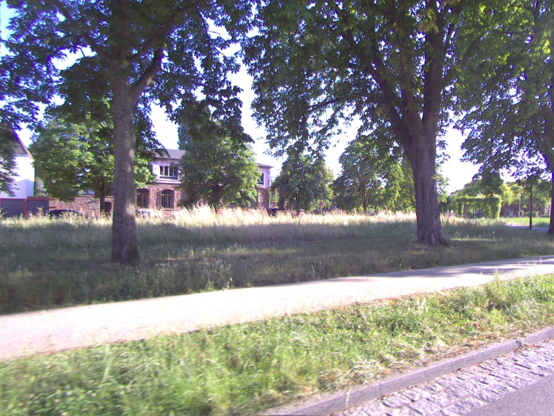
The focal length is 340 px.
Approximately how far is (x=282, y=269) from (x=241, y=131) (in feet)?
14.3

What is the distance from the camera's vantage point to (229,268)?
286 inches

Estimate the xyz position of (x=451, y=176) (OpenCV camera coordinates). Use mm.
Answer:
(24094, -4114, 46360)

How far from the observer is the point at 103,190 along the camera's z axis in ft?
96.1

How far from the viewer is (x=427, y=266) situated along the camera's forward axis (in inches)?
334

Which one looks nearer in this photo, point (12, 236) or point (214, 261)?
point (214, 261)

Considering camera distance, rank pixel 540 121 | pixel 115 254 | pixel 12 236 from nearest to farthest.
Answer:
1. pixel 115 254
2. pixel 12 236
3. pixel 540 121

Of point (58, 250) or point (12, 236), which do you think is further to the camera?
point (12, 236)

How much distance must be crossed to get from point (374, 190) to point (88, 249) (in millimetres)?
34933

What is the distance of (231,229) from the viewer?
13.4 m

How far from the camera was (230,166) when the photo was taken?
32842 millimetres

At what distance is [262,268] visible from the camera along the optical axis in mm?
7331

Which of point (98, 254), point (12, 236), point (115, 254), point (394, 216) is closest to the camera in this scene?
point (115, 254)

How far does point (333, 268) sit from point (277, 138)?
9.36 metres

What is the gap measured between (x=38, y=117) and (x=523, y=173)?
25193 mm

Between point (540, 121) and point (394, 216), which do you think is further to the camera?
point (394, 216)

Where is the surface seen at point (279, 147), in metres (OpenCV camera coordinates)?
(0.15, -2.81, 16.49)

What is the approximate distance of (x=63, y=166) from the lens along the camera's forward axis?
1061 inches

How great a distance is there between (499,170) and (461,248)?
13.3 m

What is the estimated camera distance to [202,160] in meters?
32.5

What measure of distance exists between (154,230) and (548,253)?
13.4m

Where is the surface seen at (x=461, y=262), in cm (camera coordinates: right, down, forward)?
(509, 144, 924)

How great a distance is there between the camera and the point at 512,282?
5.97 metres
